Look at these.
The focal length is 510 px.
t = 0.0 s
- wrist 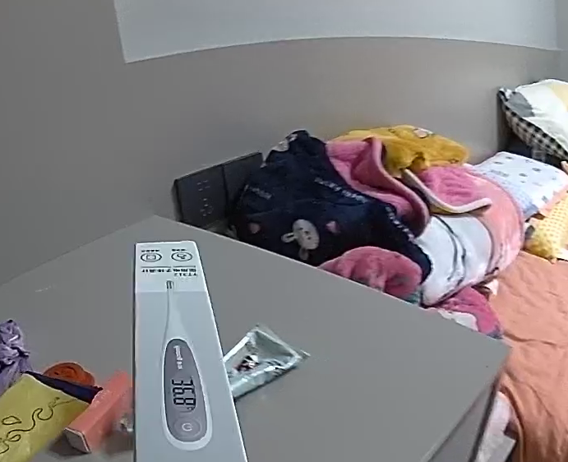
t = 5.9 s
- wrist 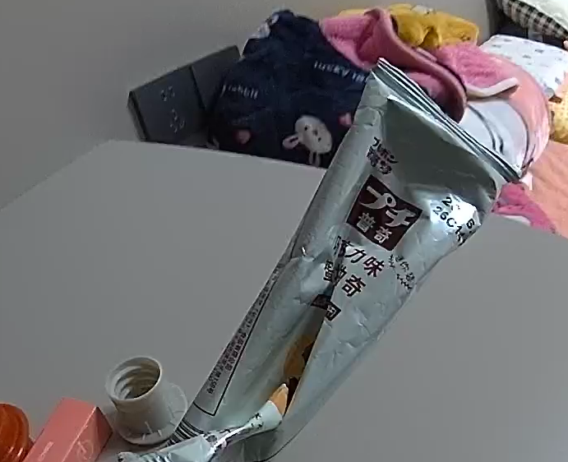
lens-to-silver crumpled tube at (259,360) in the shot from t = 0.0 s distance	14.6in
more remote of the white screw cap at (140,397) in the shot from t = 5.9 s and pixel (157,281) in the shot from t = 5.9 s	pixel (157,281) in the shot from t = 5.9 s
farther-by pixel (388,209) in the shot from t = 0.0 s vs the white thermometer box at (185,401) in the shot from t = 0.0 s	21.3in
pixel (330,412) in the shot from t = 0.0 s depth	12.9in
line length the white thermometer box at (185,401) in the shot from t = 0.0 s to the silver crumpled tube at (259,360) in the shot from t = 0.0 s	10.0in
